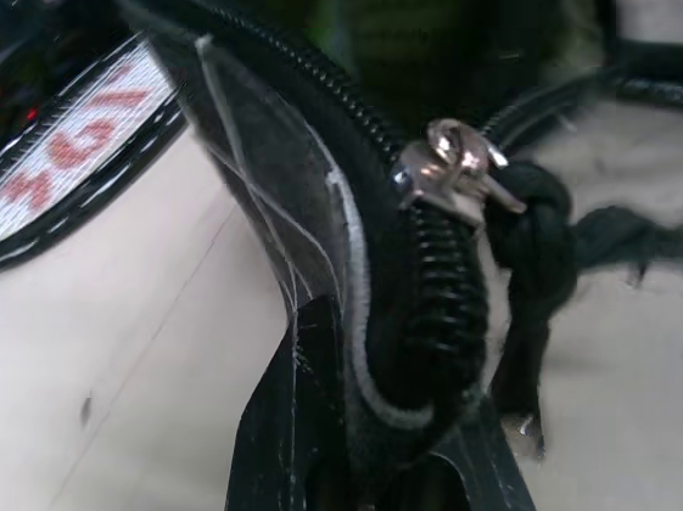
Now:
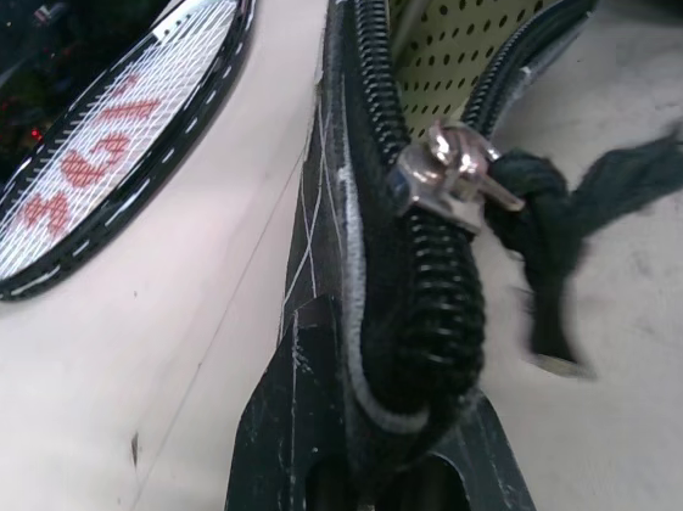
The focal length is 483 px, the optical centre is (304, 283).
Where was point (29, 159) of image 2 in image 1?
[17, 140]
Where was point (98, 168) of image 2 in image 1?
[81, 152]
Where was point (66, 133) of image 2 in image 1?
[55, 117]
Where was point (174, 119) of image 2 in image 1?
[156, 112]
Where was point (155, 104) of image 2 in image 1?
[142, 96]
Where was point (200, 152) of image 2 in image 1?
[178, 145]
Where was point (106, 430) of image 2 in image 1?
[61, 393]
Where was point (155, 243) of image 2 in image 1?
[126, 227]
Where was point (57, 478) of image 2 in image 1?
[11, 436]
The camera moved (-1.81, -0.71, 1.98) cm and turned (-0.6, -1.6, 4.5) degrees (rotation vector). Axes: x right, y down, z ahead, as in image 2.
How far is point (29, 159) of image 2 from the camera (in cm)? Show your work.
In image 1: (17, 140)
Lens distortion: small
Without the rotation = (17, 140) rotated by (0.6, 1.6, -4.5) degrees = (24, 159)
Disparity in x = 24 - 29 = -5 px, too small to triangulate
Depth by eye: about 47.9 cm
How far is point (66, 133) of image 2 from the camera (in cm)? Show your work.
In image 1: (55, 117)
Lens distortion: small
Without the rotation = (55, 117) rotated by (0.6, 1.6, -4.5) degrees = (59, 133)
Disparity in x = 59 - 66 = -7 px, too small to triangulate
Depth by eye: about 48.5 cm
